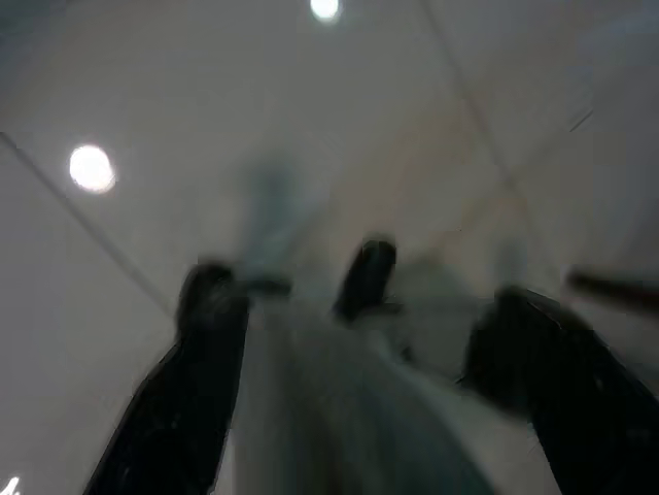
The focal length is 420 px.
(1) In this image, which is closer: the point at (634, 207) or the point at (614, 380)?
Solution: The point at (614, 380).
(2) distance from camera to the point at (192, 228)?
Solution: 555 millimetres.
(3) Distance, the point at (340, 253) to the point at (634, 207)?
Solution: 875 millimetres.
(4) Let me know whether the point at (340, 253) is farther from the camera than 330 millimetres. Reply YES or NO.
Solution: YES.
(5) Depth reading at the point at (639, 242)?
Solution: 1083 millimetres.
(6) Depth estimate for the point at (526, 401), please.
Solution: 91 millimetres.
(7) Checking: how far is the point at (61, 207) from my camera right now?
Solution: 498 millimetres.
